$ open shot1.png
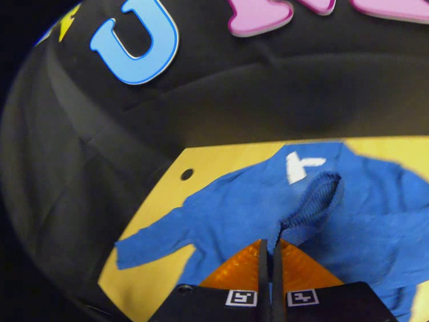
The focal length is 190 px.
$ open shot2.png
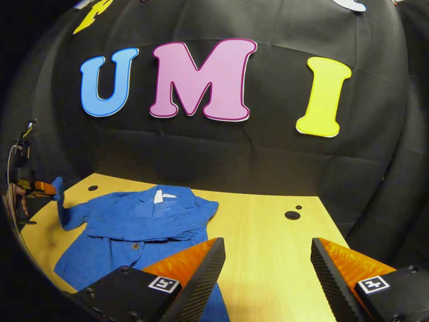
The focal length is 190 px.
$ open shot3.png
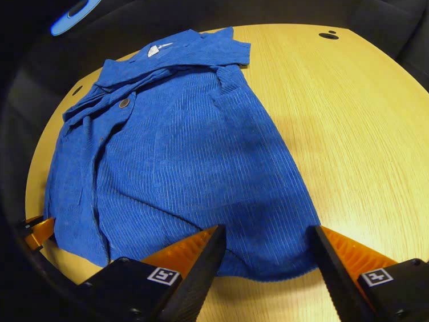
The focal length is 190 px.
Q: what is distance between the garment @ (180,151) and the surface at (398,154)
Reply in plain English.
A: In the real scene, the garment @ (180,151) and the surface at (398,154) are separated by 0.249 metres, point to point.
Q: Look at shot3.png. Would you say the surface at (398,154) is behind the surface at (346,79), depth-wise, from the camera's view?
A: no
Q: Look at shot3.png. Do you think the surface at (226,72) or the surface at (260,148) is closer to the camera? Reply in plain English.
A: Of the surface at (260,148) and the surface at (226,72), the one nearer the lens is the surface at (260,148).
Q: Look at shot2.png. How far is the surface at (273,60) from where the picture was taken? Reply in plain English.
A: In camera coordinates, the surface at (273,60) has a depth of 0.468 metres.
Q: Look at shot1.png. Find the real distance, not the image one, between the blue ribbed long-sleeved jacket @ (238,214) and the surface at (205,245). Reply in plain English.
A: distance from the blue ribbed long-sleeved jacket @ (238,214) to the surface at (205,245) is roughly 0.102 metres
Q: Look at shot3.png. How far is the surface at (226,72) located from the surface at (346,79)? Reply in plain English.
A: As the crow flies, the surface at (226,72) to the surface at (346,79) is 0.191 metres.
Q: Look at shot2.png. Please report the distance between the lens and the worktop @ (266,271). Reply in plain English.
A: The z-distance from the camera to the worktop @ (266,271) is 0.326 metres.
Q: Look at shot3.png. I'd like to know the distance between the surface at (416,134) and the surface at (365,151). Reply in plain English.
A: Straight-line distance, the surface at (416,134) to the surface at (365,151): 0.114 metres.
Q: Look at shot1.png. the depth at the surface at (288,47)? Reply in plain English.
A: The surface at (288,47) appears at a camera distance of 0.239 metres.
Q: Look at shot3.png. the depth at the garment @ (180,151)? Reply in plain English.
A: Relative to the camera, the garment @ (180,151) sits at a depth of 0.189 metres.
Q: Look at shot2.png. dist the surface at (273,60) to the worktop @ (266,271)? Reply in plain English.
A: The vector from the surface at (273,60) to the worktop @ (266,271) has a length of 0.660 metres.
